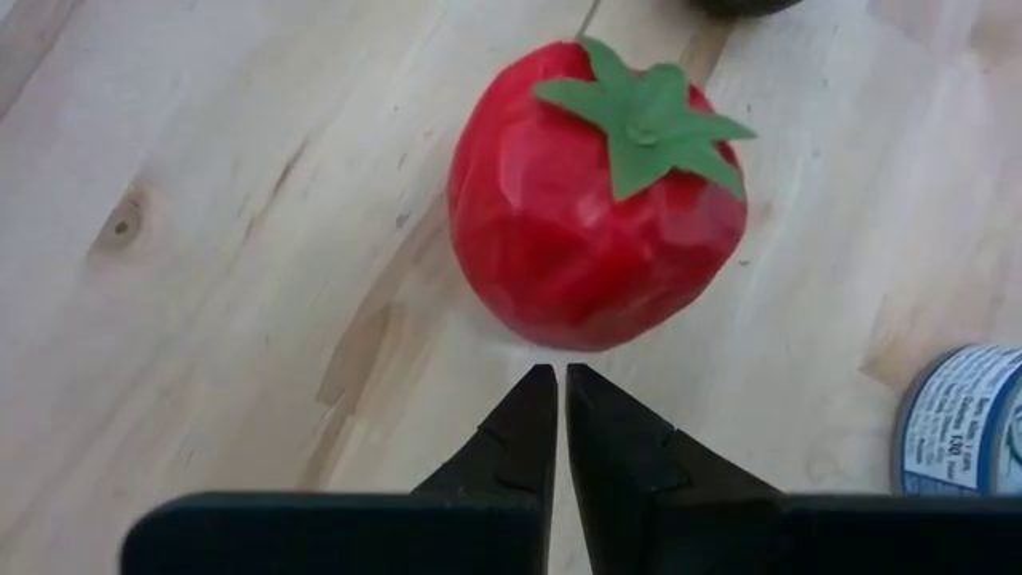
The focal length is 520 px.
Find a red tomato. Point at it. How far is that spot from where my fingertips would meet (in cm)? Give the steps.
Where the fingertips would meet: at (563, 382), depth ≈ 11.0 cm
Red tomato: at (591, 200), depth ≈ 8.8 cm
Forward = object depth - fingertip depth = 8.8 - 11.0 = -2.2 cm
Right of the fingertips ≈ 0.3 cm
Down from the fingertips ≈ -3.5 cm
Distance = sqrt(forward^2 + right^2 + down^2) = sqrt((-2.2)^2 + 0.3^2 + (-3.5)^2) = 4.1 cm
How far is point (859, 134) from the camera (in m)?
0.179
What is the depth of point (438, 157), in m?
0.146
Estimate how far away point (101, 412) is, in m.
0.124
